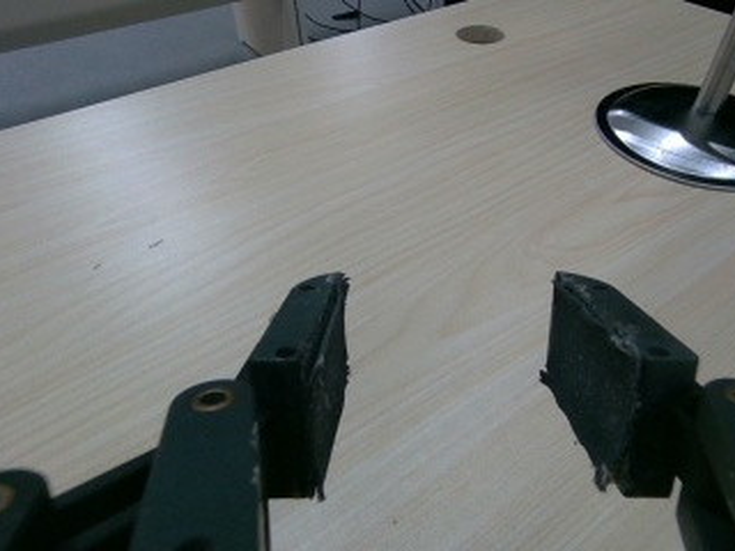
Depth reading at the spot at (90, 373)?
=> ~24.9 cm
depth of the spot at (1, 88)
=> ~151.1 cm
Which is farther away in this picture, the spot at (322, 455) or the spot at (384, 109)?
=> The spot at (384, 109)
For this image, determine the depth of the spot at (566, 354).
=> ~9.0 cm
Is the spot at (511, 327) less than 50 cm out from the lens? Write 1 for yes and 0 for no.
=> 1
depth from camera for the spot at (416, 228)
=> ~30.5 cm
Let me check the distance from the spot at (90, 373) to the spot at (322, 455).
=> ~20.8 cm
